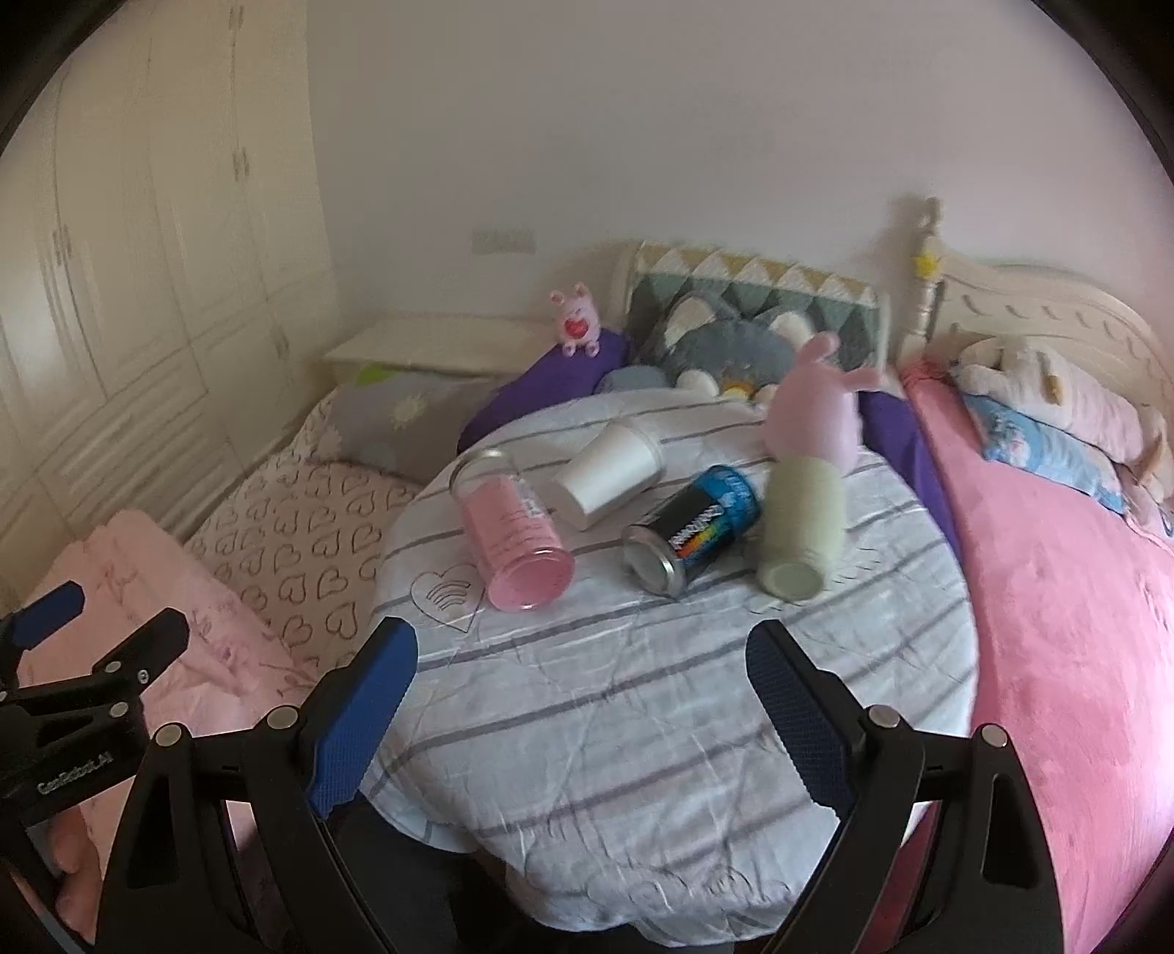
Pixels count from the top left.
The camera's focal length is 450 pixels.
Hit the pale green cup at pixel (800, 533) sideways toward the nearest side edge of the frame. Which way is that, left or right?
right
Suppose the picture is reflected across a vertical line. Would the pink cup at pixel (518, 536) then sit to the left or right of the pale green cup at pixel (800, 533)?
right
